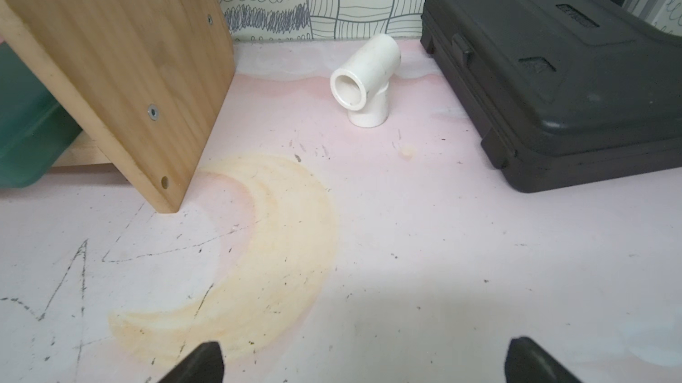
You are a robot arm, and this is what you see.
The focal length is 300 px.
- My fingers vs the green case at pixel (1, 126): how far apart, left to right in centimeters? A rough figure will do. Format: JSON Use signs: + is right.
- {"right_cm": -17}
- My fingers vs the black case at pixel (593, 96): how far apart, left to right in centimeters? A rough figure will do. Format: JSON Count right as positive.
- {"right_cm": 14}
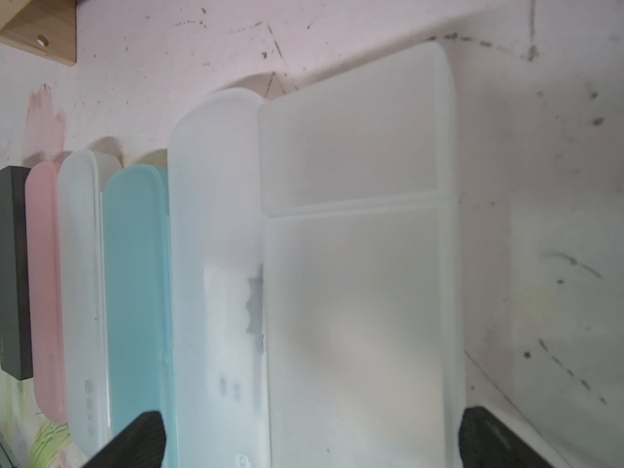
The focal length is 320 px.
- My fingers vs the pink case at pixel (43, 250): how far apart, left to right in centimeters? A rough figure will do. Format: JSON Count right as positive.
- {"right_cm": -24}
